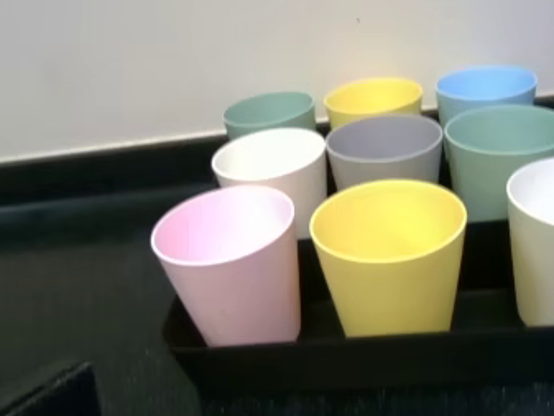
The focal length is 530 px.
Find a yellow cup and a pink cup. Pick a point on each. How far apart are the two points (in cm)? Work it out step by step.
Yellow cup: pixel (390, 221), depth ≈ 29.1 cm
Pink cup: pixel (222, 237), depth ≈ 29.5 cm
Offset in the image plane ≈ 9.3 cm
Depth offset = 29.5 − 29.1 = 0.4 cm
Total distance = √(offset in the image plane² + depth offset²) = √(9.3² + 0.4²) = 9.3 cm
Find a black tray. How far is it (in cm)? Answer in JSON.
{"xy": [492, 351], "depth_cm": 26.2}
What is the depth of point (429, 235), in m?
0.282
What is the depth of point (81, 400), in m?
0.100
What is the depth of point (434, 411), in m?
0.270
